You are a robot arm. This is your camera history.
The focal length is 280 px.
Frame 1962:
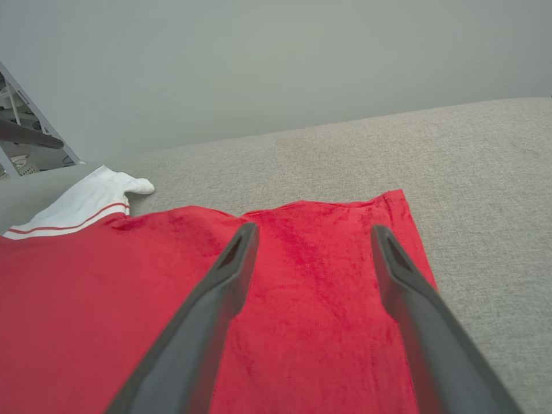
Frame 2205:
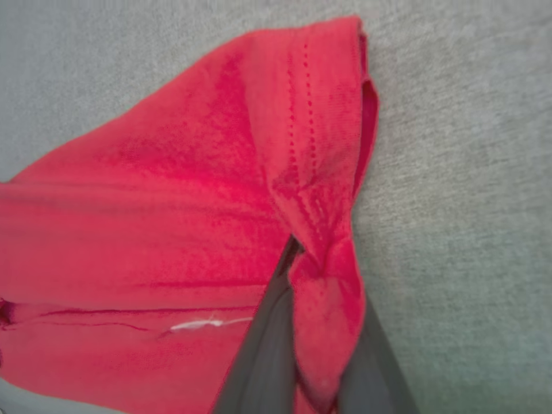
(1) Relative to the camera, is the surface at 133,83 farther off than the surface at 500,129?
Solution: yes
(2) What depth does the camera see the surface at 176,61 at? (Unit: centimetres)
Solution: 13.7 centimetres
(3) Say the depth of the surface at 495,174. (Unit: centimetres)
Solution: 7.8 centimetres
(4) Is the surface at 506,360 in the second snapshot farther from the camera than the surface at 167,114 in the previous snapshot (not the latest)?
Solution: no
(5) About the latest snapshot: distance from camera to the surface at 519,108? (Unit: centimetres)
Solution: 7.5 centimetres
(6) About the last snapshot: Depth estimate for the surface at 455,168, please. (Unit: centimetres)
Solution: 8.3 centimetres
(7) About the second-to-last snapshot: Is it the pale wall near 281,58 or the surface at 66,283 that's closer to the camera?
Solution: the surface at 66,283
